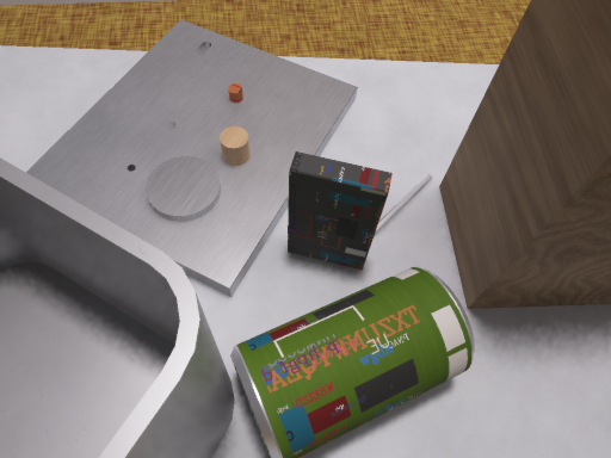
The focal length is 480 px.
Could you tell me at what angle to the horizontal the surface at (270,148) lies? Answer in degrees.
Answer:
0°
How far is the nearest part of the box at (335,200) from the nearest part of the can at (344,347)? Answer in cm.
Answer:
2.4 cm
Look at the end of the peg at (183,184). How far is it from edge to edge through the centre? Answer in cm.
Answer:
5.2 cm
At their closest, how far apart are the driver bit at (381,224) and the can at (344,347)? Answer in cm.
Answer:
4.8 cm
